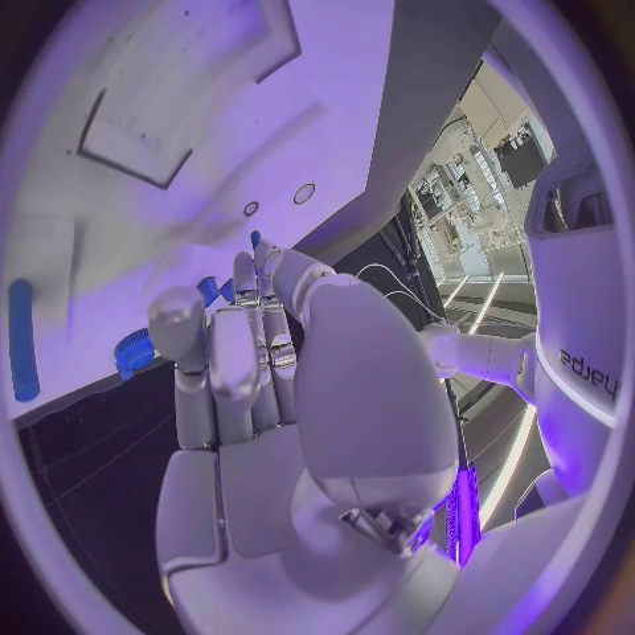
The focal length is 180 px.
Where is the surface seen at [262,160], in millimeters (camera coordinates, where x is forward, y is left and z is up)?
(91, 30, 77)

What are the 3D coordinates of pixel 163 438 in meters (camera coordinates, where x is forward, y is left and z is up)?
(0.521, 0.605, -0.398)

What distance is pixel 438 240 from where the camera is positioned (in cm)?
311.3

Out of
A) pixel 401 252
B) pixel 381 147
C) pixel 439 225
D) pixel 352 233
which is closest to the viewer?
pixel 381 147

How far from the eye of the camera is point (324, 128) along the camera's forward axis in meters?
0.097

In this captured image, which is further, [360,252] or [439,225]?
[439,225]

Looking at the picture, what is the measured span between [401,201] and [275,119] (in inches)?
25.73

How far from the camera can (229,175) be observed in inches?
3.37

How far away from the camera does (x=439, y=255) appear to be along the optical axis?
123.66 inches

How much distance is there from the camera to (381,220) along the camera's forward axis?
1.628 feet

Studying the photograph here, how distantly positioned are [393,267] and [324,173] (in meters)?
0.592

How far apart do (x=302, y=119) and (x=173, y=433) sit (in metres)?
0.896

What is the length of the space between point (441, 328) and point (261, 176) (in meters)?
0.489

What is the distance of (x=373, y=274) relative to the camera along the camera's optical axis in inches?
25.85

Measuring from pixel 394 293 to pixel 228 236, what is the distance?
0.646 meters

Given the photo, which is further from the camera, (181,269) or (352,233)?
(352,233)

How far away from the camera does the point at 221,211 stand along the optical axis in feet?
0.351

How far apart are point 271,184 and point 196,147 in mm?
65

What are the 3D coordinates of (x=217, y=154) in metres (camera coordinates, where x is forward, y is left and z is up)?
(0.069, 0.047, 0.066)

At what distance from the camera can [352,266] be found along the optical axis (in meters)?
0.664

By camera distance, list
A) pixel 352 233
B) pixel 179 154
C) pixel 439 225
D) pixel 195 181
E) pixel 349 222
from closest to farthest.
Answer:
pixel 179 154
pixel 195 181
pixel 349 222
pixel 352 233
pixel 439 225

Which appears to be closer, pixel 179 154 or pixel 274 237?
pixel 179 154

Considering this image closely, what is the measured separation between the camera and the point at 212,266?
154 millimetres
